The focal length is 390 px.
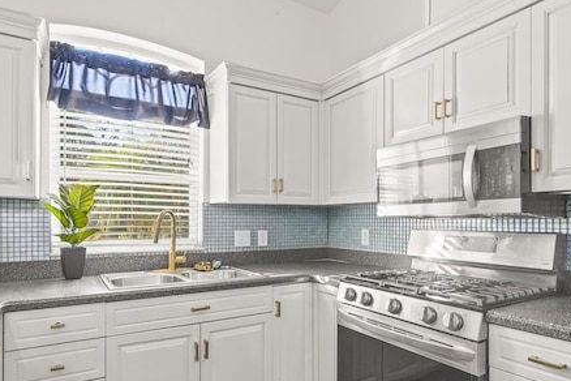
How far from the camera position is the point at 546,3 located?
1.78 metres

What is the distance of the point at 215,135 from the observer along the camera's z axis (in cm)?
284

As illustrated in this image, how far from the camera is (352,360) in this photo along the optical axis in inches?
81.9

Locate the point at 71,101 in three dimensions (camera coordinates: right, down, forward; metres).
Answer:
(-1.30, -0.53, 2.39)

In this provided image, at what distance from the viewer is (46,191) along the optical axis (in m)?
2.35

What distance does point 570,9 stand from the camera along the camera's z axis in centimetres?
171

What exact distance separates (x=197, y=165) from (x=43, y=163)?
101 centimetres

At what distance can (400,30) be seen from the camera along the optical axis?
2.97 meters

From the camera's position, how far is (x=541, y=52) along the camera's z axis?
5.85 ft

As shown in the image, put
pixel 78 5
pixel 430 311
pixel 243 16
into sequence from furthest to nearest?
pixel 243 16 > pixel 78 5 > pixel 430 311

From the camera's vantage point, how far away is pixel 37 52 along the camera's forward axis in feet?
6.71

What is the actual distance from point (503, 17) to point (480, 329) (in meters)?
1.42

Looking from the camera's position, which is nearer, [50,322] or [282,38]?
[50,322]

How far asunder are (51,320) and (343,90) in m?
2.28

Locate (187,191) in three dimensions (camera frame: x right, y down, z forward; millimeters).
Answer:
(-739, 12, 2930)

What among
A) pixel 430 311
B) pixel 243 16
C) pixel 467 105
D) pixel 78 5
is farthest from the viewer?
pixel 243 16

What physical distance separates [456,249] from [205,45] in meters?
2.23

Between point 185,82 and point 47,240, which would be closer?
point 47,240

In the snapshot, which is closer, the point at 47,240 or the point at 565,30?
the point at 565,30

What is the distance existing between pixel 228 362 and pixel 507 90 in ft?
6.48

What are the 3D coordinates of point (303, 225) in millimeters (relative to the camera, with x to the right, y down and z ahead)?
(142, 297, 3301)

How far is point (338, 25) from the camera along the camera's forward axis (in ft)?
11.6

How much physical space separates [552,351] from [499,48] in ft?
4.43
